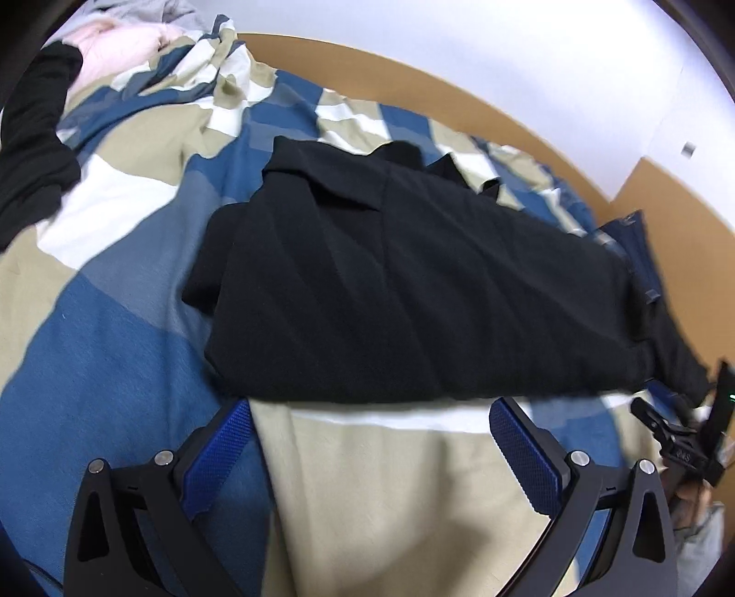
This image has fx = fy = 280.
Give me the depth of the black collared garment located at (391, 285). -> Its depth is about 0.135 meters.
